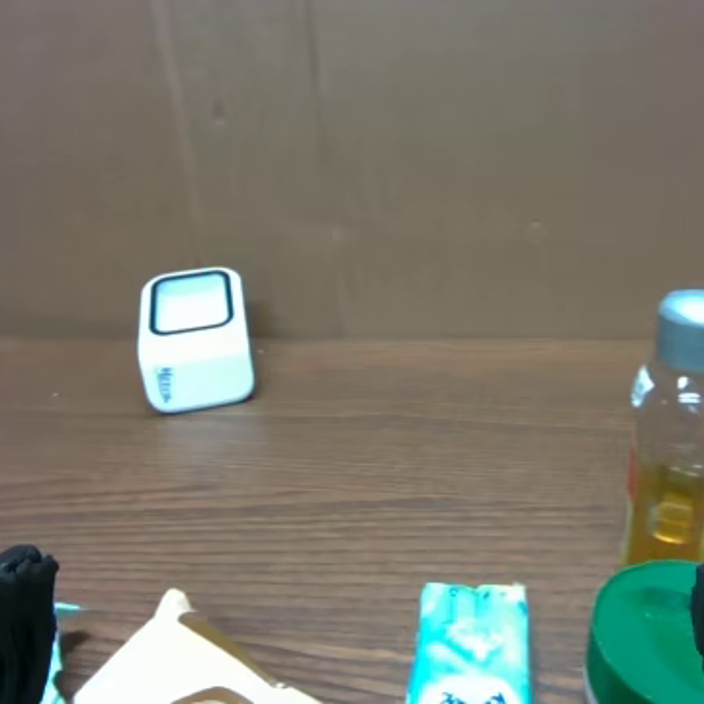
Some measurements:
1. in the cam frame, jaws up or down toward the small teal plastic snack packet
down
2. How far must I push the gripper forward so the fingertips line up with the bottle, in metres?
0.16 m
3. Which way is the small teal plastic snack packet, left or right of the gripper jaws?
right
